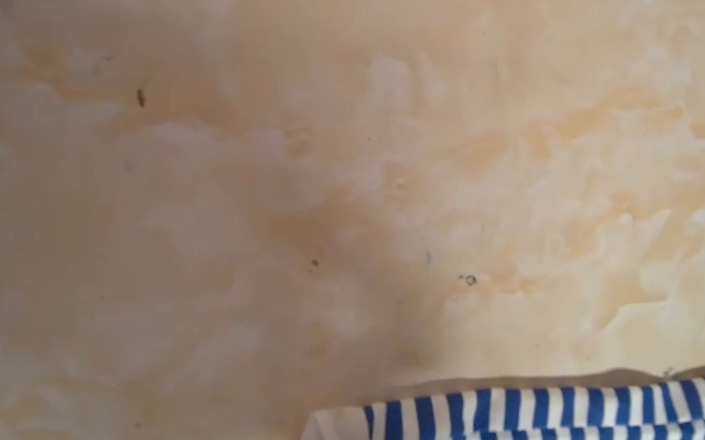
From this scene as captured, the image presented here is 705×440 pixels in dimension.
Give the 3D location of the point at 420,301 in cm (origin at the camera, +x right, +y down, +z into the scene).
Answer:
(2.1, 2.3, 12.2)

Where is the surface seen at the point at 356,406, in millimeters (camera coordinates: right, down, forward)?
(2, 50, 119)

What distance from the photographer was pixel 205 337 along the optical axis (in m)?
0.12

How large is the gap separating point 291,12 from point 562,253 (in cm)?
10.4

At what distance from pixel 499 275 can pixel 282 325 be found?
6.5cm

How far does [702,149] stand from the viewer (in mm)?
130

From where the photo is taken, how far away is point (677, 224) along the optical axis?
0.13 m

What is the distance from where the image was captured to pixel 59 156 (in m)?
0.12

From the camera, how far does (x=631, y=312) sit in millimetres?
125

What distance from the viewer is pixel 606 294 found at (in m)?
0.12

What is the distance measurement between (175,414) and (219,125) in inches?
2.84

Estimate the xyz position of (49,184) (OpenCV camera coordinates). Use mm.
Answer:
(-73, -7, 119)

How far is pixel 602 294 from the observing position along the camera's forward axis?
0.12m

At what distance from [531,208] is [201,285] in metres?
0.10

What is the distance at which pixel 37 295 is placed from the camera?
11.7 centimetres

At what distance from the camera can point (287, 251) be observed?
12.1 cm

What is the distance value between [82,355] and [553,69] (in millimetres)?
152

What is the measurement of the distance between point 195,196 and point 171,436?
0.194ft
